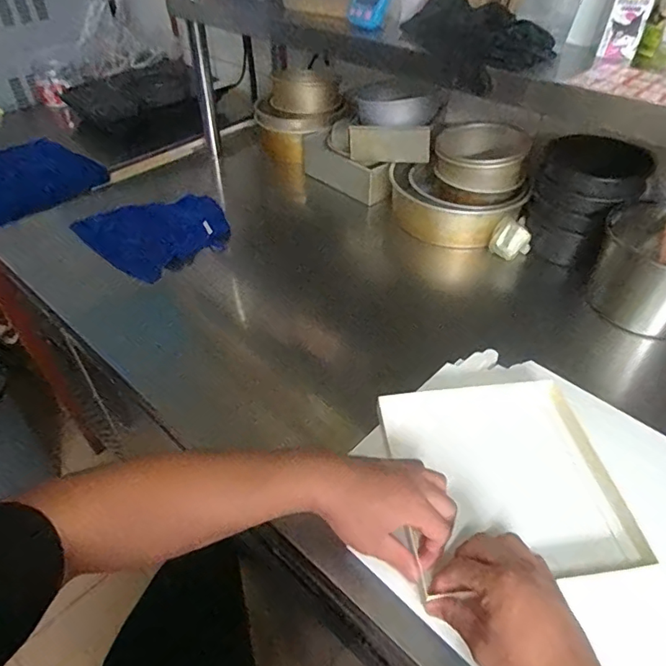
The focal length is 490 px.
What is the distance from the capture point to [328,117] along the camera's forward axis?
1.06 meters

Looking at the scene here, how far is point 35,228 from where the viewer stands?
106.7cm

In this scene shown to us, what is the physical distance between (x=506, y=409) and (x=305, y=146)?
2.475 feet

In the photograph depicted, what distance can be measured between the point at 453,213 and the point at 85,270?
911mm

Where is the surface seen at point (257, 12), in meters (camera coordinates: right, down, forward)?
(-0.170, -0.721, 1.111)

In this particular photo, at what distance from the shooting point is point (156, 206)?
97.0 centimetres

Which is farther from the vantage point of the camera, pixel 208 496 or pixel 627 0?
pixel 627 0

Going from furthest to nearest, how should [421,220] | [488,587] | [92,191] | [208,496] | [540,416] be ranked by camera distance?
[92,191] → [421,220] → [540,416] → [208,496] → [488,587]

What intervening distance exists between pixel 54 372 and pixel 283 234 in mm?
765

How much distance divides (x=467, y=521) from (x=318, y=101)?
0.95 meters

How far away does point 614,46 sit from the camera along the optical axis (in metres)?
0.65

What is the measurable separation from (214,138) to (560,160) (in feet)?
2.41

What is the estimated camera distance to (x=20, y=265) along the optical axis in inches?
42.59

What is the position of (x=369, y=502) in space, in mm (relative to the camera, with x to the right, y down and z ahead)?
(32, 148, 431)

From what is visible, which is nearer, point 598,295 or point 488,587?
point 488,587

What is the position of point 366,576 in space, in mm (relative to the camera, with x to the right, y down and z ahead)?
(35, 255, 516)

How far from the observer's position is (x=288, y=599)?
1.08 metres

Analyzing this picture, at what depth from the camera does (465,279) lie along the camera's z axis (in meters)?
0.96

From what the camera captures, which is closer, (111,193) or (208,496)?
(208,496)

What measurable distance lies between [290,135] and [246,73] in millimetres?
329

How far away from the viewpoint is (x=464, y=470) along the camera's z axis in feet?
1.77

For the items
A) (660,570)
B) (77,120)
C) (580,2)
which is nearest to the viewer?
(660,570)

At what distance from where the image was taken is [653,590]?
463 mm
